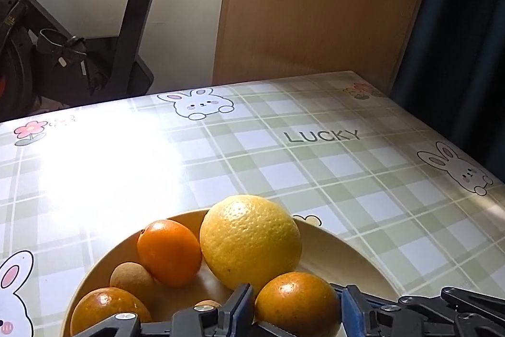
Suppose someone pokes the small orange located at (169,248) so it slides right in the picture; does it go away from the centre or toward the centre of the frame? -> toward the centre
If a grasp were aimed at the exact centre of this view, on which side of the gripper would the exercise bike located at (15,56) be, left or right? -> left
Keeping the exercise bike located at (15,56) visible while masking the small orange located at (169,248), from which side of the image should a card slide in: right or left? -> right
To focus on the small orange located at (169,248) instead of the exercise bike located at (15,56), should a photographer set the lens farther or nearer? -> nearer
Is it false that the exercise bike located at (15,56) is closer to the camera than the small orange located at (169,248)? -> yes
